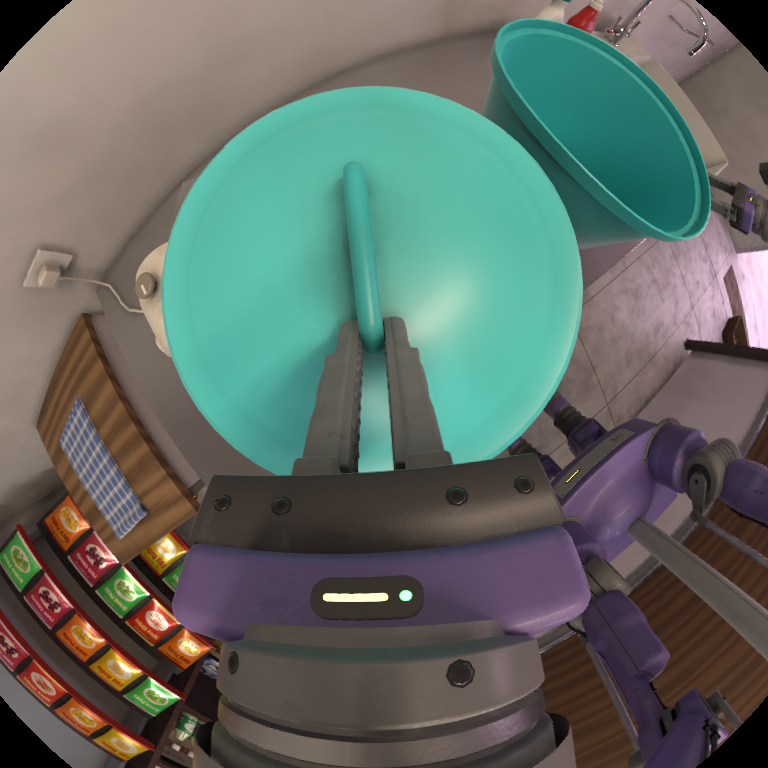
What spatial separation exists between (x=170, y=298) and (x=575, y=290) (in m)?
0.293

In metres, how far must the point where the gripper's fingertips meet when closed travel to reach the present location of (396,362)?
0.051

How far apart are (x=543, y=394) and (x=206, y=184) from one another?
0.952 feet

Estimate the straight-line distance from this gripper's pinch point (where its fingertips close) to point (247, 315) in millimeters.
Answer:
81

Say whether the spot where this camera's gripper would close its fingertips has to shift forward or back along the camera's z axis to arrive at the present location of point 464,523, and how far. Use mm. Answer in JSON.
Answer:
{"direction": "back", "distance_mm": 114}

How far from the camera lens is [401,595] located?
4.0cm

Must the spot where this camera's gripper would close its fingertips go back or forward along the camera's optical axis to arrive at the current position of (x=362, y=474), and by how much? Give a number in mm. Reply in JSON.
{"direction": "back", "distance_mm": 102}

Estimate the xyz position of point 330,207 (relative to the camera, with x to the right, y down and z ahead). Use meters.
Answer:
(-0.032, -0.106, 0.156)

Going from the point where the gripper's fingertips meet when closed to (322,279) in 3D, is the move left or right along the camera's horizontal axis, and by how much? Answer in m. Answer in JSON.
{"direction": "left", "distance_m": 0.030}

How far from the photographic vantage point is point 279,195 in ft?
0.510

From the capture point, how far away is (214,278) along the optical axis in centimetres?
16.6

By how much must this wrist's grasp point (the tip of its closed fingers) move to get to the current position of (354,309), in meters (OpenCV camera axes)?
(-0.011, -0.014, 0.002)

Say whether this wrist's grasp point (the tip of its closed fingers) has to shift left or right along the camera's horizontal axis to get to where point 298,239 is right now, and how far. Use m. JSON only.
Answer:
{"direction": "left", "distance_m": 0.045}

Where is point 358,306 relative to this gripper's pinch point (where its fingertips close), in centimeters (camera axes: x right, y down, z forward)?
(-0.6, -0.7, -2.8)

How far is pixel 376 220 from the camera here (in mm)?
158

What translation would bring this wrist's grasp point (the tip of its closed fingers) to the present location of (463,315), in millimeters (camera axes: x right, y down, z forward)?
(53, -12, 5)

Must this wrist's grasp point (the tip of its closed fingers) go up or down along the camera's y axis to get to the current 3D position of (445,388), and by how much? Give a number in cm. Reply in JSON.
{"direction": "down", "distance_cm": 3.2}

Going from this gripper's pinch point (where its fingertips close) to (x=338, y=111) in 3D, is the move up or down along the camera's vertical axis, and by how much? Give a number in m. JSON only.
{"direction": "up", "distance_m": 0.167}

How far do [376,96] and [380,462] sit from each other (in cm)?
27.1

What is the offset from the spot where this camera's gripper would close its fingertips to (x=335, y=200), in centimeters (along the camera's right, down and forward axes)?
(-2.3, -8.2, -1.0)
